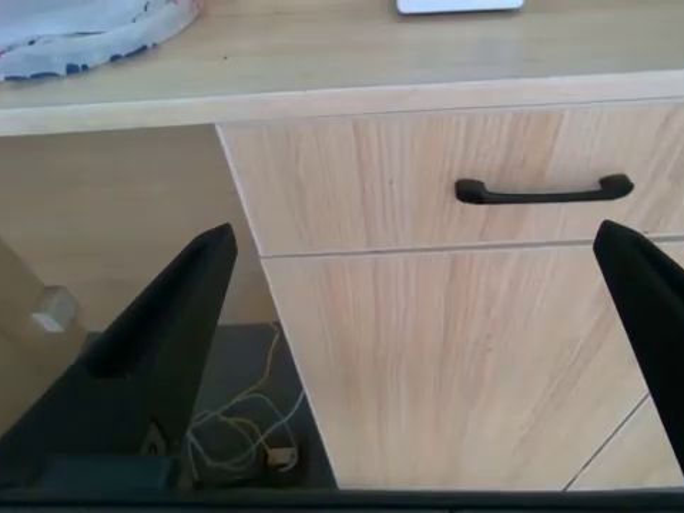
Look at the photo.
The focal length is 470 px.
<question>Which is closer: the bag near x=59, y=34, the spot at x=252, y=443? Answer in JSON.</question>
<answer>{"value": "bag near x=59, y=34"}</answer>
<question>Seen from the camera, which is farther off, the spot at x=104, y=47 or the spot at x=309, y=257? Answer in JSON.</question>
<answer>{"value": "spot at x=309, y=257"}</answer>
<question>What's the range from the camera to the spot at x=609, y=131? I need it in centimetres. Roughly is fine. Answer in JSON.</question>
<answer>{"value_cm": 31}</answer>
